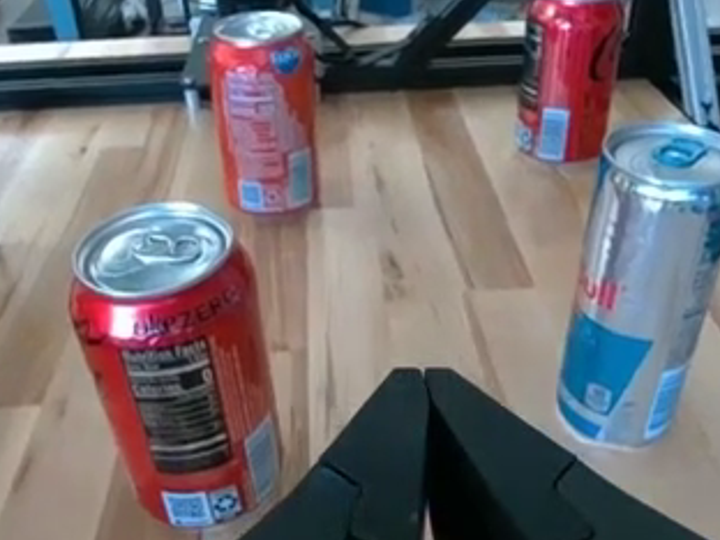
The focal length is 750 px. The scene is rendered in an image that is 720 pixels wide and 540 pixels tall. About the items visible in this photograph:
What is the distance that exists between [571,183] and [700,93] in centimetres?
17.3

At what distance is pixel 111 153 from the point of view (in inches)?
23.64

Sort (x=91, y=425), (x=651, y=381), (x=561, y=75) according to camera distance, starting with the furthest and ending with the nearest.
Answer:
(x=561, y=75), (x=91, y=425), (x=651, y=381)

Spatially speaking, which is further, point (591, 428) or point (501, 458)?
point (591, 428)

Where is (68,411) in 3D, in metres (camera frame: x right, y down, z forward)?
(-0.144, 0.070, 0.366)

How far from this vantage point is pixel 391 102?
66.3 centimetres

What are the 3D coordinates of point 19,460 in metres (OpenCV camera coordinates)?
(-0.157, 0.088, 0.341)

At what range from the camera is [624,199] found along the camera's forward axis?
10.90 inches

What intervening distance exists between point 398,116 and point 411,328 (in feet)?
0.92

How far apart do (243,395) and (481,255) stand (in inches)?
9.23

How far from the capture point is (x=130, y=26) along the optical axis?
2.25 metres

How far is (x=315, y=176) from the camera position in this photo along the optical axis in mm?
504

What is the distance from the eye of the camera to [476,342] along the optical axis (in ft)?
1.31

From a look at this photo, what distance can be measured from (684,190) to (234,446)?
0.19 meters

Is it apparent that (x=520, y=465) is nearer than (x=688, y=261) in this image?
Yes

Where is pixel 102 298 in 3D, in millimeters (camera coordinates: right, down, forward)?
(-83, 9, 241)

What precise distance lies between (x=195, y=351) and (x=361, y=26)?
637mm

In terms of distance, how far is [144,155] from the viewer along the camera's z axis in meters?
0.59

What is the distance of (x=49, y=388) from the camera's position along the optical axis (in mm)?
380

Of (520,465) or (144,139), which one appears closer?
(520,465)

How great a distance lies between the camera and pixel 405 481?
70mm

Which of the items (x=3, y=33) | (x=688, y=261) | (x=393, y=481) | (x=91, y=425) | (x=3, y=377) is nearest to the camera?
(x=393, y=481)
